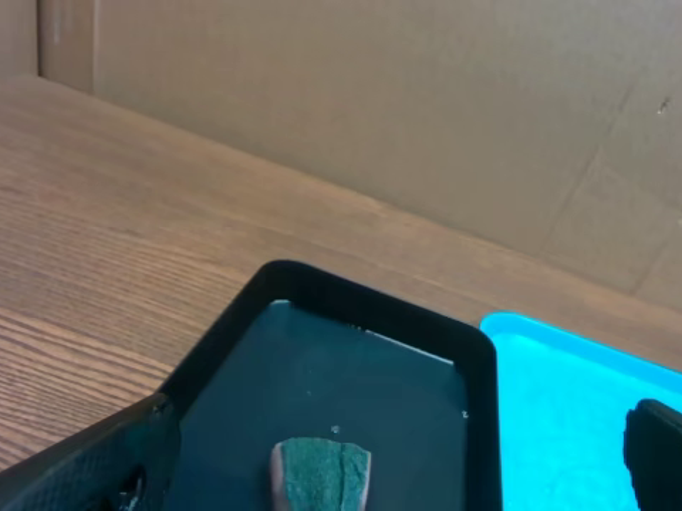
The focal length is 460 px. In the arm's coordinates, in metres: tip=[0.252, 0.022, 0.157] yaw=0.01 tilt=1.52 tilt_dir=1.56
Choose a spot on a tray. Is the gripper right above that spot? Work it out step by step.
Tray: pixel (587, 413)
Where the gripper would land: below the image
Error right in the image ≈ 0.218 m
Error up in the image ≈ 0.199 m
Image right, in the arm's axes = (cos(yaw), sin(yaw)) = (cos(0.01), sin(0.01)) = (1.000, 0.010)
Image up, in the arm's axes = (-sin(yaw), cos(yaw)) = (-0.010, 1.000)
Move = error right × image right + error up × image up = 0.218 × (1.000, 0.010) + 0.199 × (-0.010, 1.000) = (0.216, 0.201) m
Goal = tip + move = (0.252, 0.022) + (0.216, 0.201) = (0.468, 0.223) m
Distance to move = √(0.216² + 0.201²) = 0.295 m
Lined up (within 0.02 m)? 0.295 ≥ 0.02, so no
